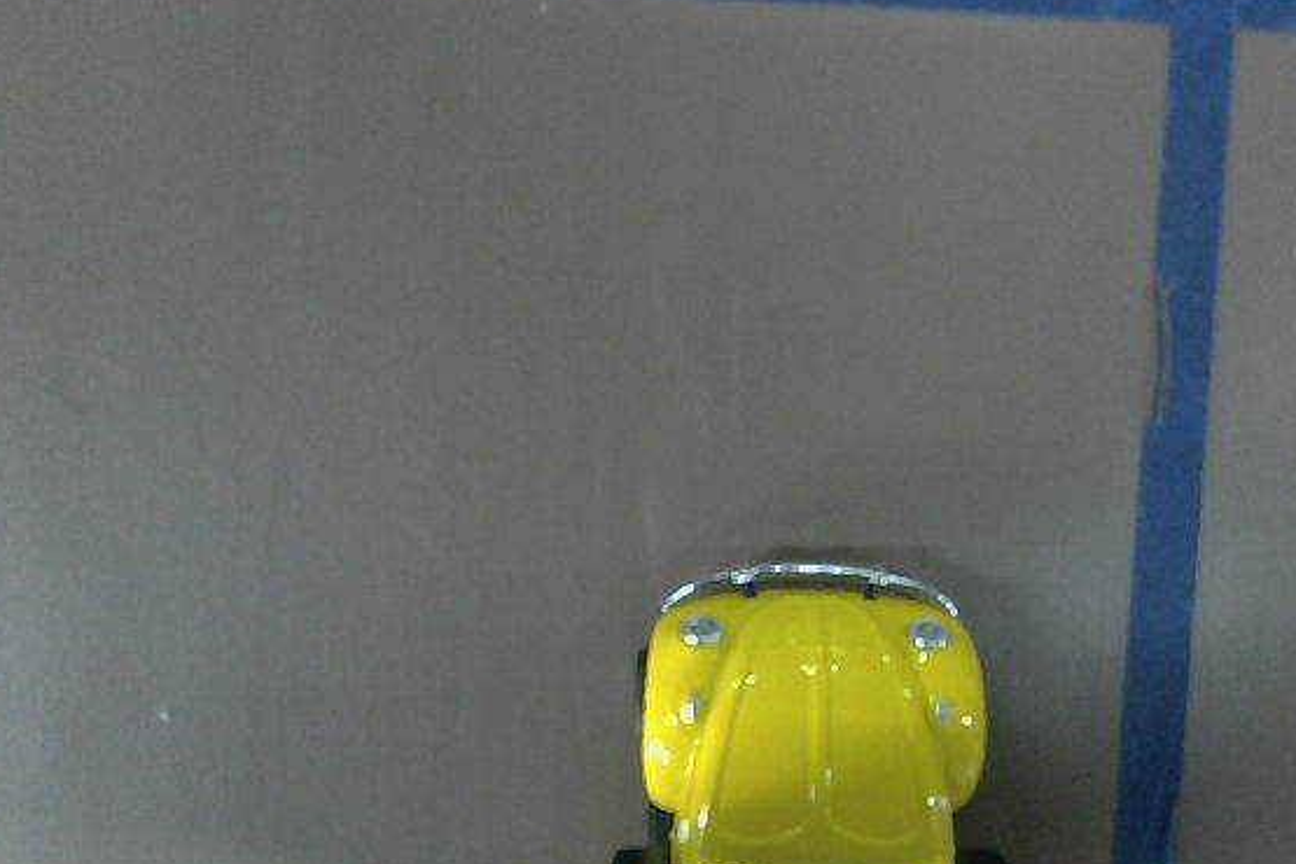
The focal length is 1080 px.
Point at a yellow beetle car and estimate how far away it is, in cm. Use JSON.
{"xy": [813, 692], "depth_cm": 14.4}
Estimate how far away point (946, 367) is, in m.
0.167
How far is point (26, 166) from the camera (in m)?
0.159
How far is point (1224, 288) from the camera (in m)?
0.167
